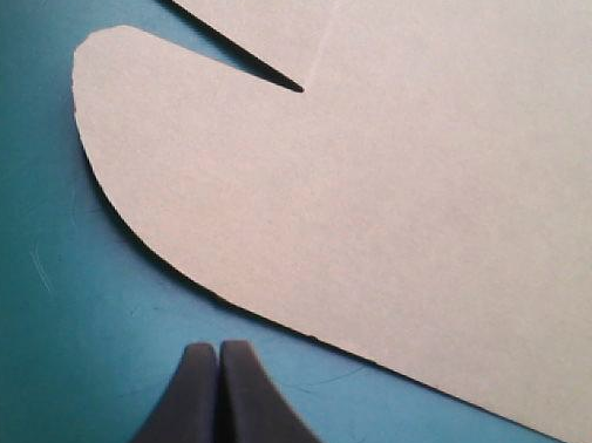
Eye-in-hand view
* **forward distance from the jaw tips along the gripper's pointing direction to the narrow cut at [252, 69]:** 16 centimeters
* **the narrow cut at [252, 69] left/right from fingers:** Right 2 centimeters
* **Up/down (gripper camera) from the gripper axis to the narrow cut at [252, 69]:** Up
